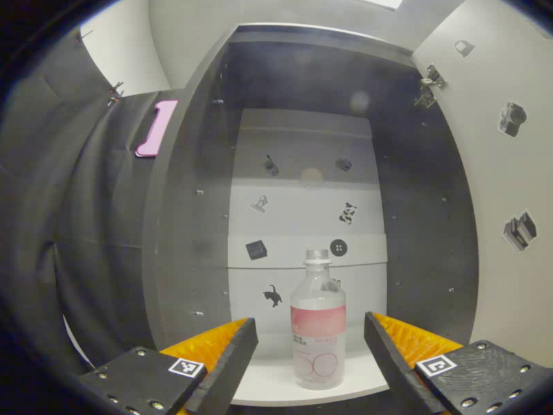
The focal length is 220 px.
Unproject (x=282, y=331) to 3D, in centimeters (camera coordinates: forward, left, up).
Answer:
(41.4, -0.3, -31.2)

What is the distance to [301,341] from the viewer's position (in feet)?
0.652

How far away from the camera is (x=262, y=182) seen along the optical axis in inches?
20.15

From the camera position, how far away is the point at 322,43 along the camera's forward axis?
0.293 meters

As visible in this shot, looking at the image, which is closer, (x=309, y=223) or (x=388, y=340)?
(x=388, y=340)

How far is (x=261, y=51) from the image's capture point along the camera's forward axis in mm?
320

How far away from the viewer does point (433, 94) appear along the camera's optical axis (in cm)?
26.3

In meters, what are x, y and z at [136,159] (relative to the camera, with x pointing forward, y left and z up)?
(0.737, 0.579, 0.215)

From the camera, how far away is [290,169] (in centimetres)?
52.6

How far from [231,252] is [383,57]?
22.00 inches

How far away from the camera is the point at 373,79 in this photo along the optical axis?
0.372 metres

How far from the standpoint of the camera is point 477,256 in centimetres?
19.5

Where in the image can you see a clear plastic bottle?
(318, 322)

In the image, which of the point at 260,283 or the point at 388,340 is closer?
the point at 388,340

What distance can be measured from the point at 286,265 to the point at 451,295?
13.13 inches

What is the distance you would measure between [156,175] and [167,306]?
131 millimetres

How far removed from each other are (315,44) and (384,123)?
299 millimetres

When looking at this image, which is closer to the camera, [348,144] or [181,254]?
[181,254]

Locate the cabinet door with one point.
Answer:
[547,185]
